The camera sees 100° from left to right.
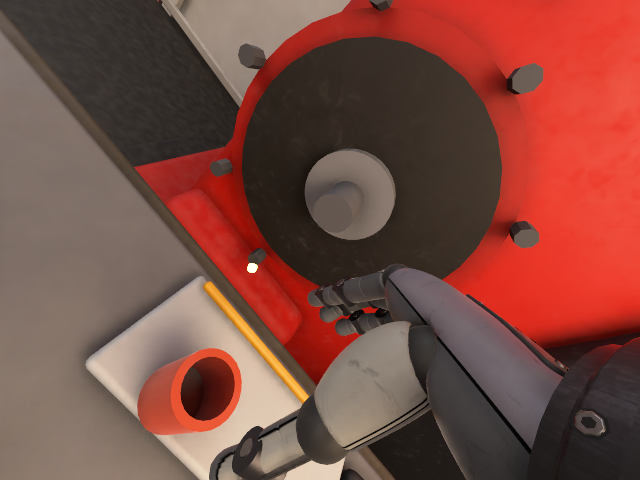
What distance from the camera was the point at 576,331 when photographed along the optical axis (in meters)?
0.557

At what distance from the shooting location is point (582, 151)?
1.413 ft

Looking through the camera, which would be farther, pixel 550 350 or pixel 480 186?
pixel 550 350

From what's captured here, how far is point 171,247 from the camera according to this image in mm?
295

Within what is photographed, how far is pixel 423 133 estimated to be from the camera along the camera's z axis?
45.0 centimetres

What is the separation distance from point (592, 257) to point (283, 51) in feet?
2.230

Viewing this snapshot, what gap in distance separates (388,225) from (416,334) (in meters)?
0.485

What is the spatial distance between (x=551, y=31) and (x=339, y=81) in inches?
12.26

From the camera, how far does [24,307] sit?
194 mm

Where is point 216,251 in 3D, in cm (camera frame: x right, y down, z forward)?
(-27.4, 3.0, 70.8)

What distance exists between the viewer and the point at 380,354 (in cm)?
7.3

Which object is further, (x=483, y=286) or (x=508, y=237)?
(x=483, y=286)

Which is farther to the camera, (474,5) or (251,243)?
(251,243)

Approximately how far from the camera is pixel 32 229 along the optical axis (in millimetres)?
216

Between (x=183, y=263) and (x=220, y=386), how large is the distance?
13.9cm

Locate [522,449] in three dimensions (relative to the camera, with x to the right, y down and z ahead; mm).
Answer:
(35, 36, 46)

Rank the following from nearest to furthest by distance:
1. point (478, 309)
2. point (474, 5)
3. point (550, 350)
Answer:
point (478, 309), point (474, 5), point (550, 350)

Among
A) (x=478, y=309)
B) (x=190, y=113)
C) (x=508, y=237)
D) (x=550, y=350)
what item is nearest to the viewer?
(x=478, y=309)

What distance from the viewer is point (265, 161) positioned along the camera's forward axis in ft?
1.909

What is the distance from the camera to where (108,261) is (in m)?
0.245

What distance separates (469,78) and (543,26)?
0.375 ft

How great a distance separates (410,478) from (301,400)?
88.0cm

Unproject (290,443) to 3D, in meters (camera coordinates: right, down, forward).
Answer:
(-0.009, 0.063, 0.083)
